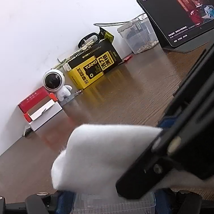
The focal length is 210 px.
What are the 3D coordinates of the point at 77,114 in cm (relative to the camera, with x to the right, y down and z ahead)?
(-6.8, 1.6, 48.0)

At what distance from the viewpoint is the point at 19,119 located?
2.225 feet

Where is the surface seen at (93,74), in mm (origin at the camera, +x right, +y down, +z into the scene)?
(-48, -111, 717)

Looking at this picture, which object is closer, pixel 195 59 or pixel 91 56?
pixel 195 59

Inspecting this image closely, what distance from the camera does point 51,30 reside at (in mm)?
724

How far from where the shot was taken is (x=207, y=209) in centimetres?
8.4

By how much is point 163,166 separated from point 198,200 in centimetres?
2.5

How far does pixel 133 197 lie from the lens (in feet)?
0.342

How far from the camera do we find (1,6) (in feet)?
2.107

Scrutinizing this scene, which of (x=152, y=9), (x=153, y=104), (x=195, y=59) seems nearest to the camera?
(x=153, y=104)

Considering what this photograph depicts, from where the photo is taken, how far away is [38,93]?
2.026ft

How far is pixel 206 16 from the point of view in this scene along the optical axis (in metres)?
0.482

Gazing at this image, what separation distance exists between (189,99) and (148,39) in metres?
0.664

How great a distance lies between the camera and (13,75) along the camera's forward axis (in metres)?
0.673

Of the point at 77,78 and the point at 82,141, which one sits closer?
the point at 82,141

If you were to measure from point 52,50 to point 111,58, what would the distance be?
0.214 meters

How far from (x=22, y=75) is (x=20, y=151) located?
0.300 metres

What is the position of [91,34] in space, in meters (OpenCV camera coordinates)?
(-0.060, -0.272, 0.759)

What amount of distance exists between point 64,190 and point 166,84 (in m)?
0.261

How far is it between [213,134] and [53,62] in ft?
2.383

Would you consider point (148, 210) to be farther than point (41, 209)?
Yes

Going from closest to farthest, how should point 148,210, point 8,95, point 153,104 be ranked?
point 148,210 → point 153,104 → point 8,95

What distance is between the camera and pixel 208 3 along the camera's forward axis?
1.580ft
